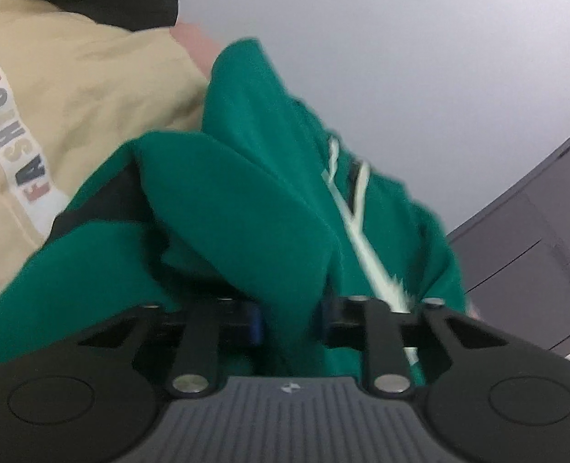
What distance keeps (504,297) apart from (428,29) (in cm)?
120.8

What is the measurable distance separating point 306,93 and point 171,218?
1.428m

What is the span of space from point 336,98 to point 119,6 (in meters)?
1.268

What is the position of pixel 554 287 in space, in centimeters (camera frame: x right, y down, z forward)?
(110.9, 25.8, 108.2)

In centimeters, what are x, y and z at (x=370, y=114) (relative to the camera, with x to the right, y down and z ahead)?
(38.1, -51.5, 142.9)

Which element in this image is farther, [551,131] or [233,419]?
[551,131]

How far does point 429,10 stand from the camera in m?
1.118

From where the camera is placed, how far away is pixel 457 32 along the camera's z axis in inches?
45.27

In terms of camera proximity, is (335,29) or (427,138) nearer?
(335,29)

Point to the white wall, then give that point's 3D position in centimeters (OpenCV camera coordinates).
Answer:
[385,53], at (42.3, -74.7, 126.2)

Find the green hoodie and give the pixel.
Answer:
[247, 213]

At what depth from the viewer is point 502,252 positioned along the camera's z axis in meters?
1.406

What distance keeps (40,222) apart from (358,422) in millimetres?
166

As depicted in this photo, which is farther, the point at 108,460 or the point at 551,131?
the point at 551,131

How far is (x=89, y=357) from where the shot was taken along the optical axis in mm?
65

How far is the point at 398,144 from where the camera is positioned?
1.492 meters

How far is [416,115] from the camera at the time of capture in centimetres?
140.2

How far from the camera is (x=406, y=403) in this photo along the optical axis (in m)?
0.055

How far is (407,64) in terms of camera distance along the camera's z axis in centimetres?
127.2
